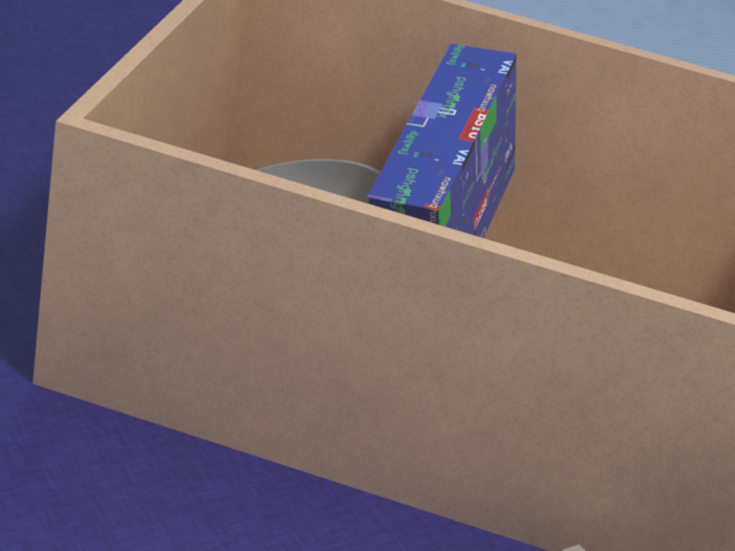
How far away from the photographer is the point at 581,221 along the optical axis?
1.129 metres

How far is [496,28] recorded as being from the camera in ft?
3.535

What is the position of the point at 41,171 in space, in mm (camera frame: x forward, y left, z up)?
(1142, 223, 72)

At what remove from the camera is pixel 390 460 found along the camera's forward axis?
903 millimetres

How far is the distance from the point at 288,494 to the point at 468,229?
0.670ft

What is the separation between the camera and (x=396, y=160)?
0.961 metres

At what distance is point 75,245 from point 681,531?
0.355 m

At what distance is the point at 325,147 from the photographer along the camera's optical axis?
1154 mm

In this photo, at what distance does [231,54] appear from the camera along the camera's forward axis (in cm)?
111.4

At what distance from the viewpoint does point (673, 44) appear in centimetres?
369.8

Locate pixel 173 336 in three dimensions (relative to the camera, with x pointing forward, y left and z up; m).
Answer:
(0.902, 0.105, -0.033)

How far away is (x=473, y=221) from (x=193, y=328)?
20.4cm

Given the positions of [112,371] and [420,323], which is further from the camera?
[112,371]

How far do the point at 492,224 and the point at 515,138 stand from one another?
0.225 ft

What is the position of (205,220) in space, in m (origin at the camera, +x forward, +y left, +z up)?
(0.860, 0.084, 0.028)

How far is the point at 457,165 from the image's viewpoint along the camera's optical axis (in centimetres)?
95.5

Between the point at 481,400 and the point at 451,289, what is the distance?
0.219 feet

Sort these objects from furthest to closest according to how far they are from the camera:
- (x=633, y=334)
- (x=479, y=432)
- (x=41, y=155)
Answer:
(x=41, y=155), (x=479, y=432), (x=633, y=334)

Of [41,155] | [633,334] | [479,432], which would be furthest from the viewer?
[41,155]

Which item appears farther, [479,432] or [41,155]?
[41,155]

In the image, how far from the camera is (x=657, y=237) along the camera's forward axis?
111.9 centimetres

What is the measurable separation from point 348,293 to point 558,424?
12.8 cm
